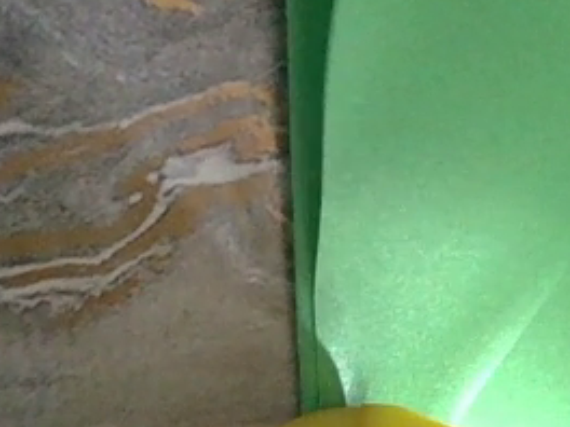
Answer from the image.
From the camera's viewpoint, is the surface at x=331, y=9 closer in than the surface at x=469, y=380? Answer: Yes
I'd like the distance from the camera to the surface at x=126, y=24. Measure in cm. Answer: Approx. 6.2 centimeters
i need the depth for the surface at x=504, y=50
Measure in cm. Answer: Approx. 8.0 centimeters
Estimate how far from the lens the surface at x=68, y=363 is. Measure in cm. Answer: Approx. 7.2 centimeters
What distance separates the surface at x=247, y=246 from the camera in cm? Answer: Approx. 7.7 centimeters
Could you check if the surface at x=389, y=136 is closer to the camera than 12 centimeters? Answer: Yes
